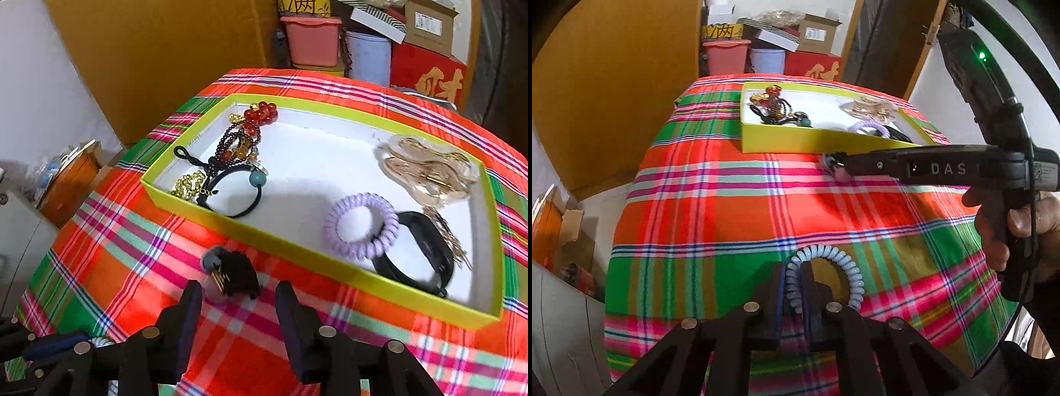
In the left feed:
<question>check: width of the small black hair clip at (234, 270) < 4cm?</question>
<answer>Yes.</answer>
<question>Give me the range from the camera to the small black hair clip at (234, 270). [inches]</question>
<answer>Roughly 5.4in.</answer>
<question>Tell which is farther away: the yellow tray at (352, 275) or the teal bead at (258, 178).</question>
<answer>The teal bead.</answer>
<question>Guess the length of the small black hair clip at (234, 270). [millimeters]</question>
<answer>Roughly 42mm.</answer>
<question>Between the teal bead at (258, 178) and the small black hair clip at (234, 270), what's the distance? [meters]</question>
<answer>Roughly 0.076m.</answer>
